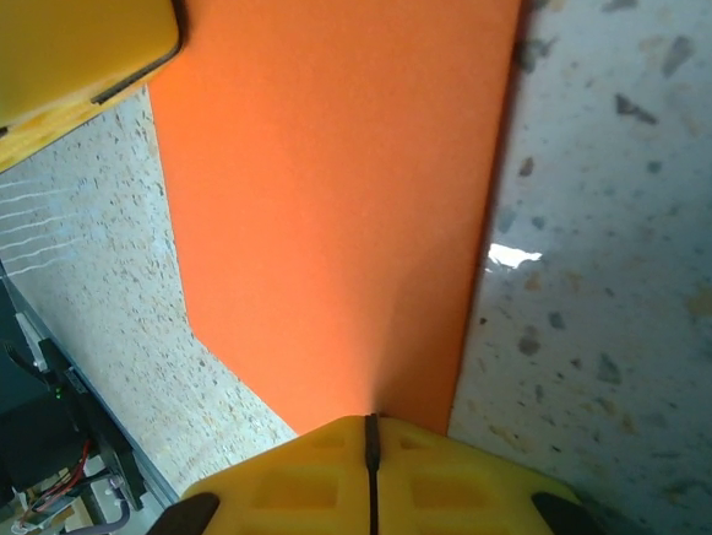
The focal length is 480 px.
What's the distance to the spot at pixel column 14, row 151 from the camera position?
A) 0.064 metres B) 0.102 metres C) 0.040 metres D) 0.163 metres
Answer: B)
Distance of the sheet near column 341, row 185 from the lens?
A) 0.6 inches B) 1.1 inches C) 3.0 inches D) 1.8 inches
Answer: C)
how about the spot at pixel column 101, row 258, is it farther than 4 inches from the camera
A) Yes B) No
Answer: A)
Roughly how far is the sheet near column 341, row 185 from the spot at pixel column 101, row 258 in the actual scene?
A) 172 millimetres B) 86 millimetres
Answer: A)
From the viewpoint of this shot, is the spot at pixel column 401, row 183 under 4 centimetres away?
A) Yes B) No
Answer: B)
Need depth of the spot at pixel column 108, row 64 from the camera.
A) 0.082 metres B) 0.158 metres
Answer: A)
